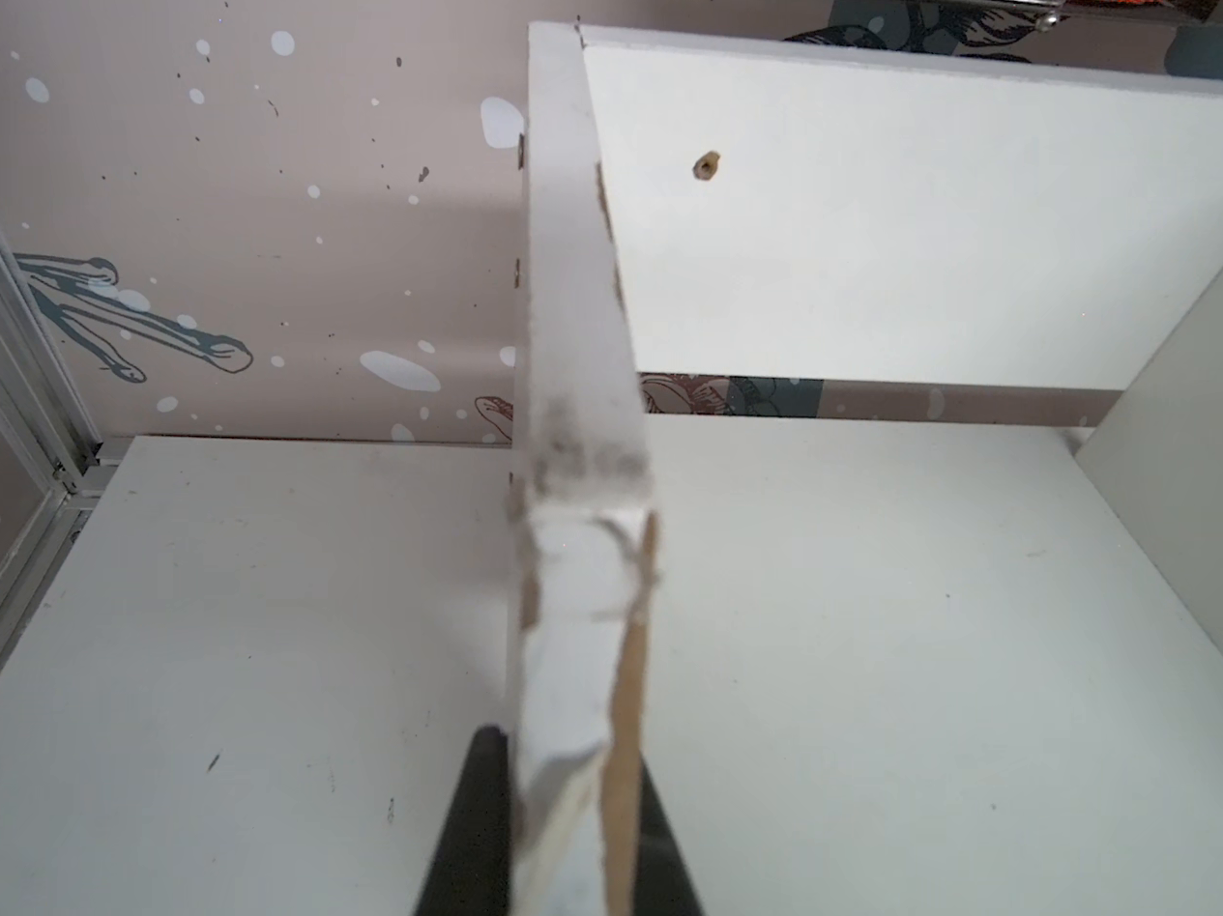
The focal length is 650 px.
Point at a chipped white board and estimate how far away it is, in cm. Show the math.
Position in the image: (946, 222)
Edge pixels: (1019, 385), (1046, 67)
Size in the image = √((1046 − 1019)² + (385 − 67)²) = 319 px
Physical size ≈ 8.4 cm
Distance = focal length × physical size ÷ size in the image = 650 × 8.4 ÷ 319 = 17.1 cm
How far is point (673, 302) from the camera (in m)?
0.168
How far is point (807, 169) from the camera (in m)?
0.147
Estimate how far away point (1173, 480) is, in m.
0.182
